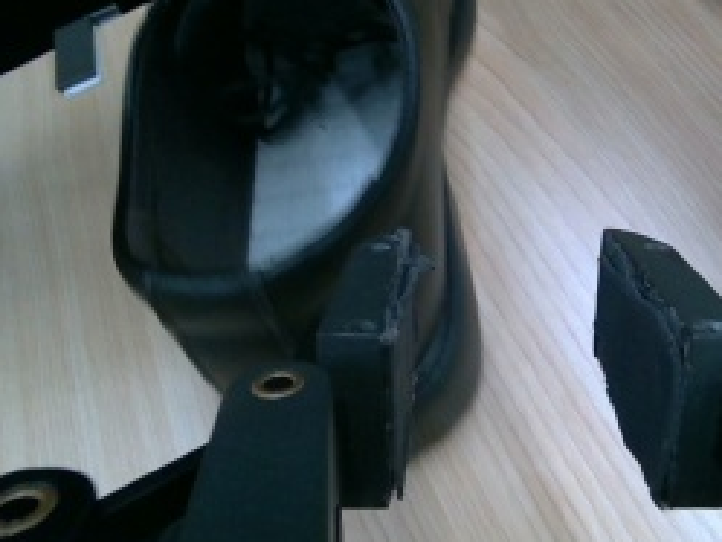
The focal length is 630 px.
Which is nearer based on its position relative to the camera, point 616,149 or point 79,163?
point 616,149

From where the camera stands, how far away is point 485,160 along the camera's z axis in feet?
0.767

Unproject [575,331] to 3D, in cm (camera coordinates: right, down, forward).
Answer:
(6.9, 2.0, 19.6)

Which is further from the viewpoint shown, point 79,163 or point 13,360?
point 79,163

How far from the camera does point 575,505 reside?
6.92 inches

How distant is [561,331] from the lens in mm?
198

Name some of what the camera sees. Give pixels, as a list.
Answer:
- shoe (279, 149)

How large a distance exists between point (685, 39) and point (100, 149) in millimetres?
257

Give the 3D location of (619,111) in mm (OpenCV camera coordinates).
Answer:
(97, -60, 224)

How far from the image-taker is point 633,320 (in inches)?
3.15

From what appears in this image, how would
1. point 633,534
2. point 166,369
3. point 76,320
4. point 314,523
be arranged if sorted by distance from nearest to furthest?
point 314,523, point 633,534, point 166,369, point 76,320

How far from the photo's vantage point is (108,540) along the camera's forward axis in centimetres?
6.9

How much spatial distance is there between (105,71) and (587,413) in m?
0.277

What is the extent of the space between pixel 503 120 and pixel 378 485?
0.187m

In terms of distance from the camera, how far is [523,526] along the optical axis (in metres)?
0.179

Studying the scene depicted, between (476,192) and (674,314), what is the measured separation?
0.163 m

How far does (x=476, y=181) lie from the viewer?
231 mm

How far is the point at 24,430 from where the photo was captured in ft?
0.824
